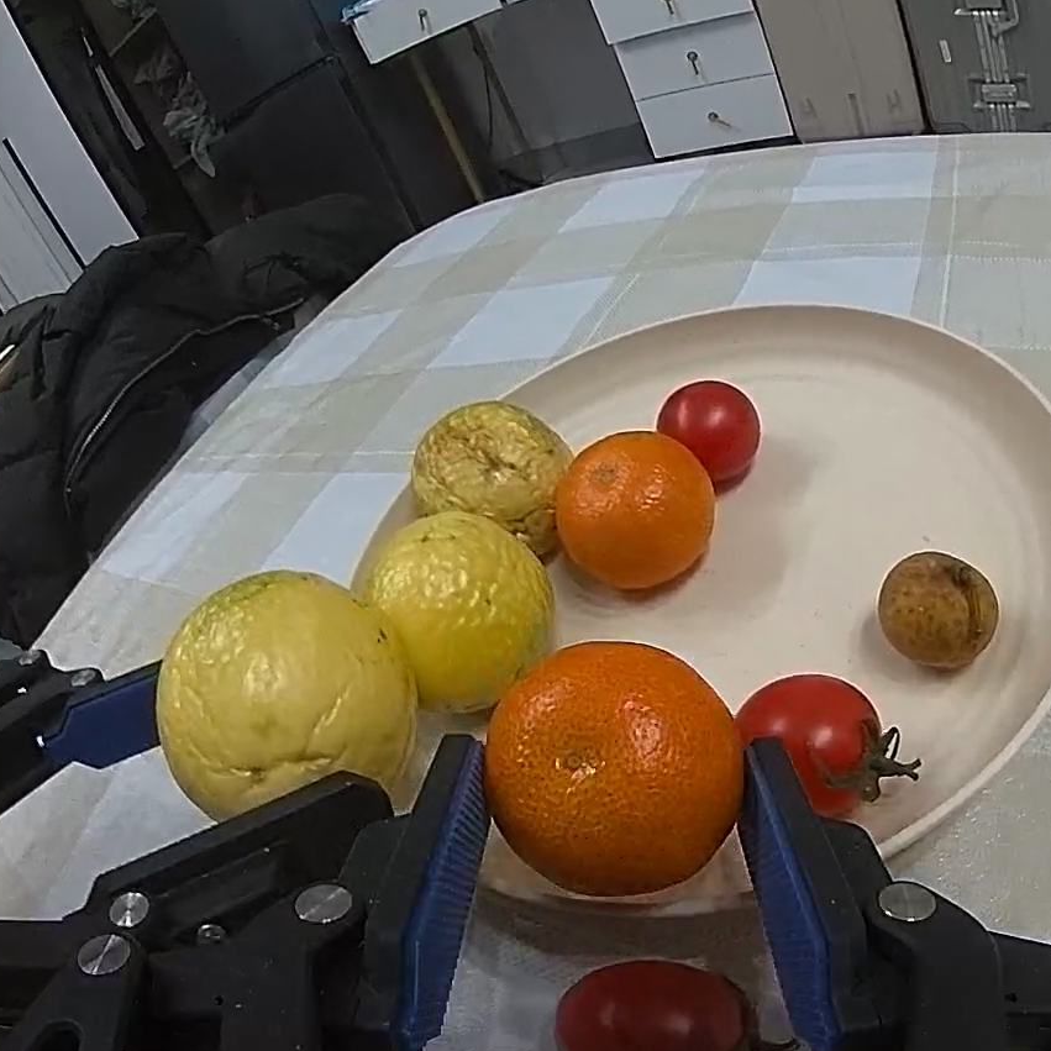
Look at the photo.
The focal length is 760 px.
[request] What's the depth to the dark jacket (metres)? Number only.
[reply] 0.68
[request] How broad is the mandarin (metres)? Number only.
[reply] 0.04
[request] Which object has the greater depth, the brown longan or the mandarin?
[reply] mandarin
